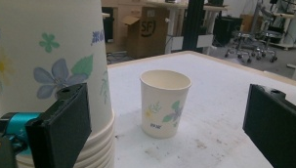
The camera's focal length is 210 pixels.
Between the spot at pixel column 277, row 65 and the single cup near column 165, row 102, the lens is nearest to the single cup near column 165, row 102.
Of the spot at pixel column 219, row 31 and the spot at pixel column 102, row 147, the camera is closer to the spot at pixel column 102, row 147.
The distance between the camera and the spot at pixel column 206, row 151 comes out to 277mm.
Along the optical axis, the spot at pixel column 284, row 83 is offset behind the spot at pixel column 237, row 155 by 285mm.
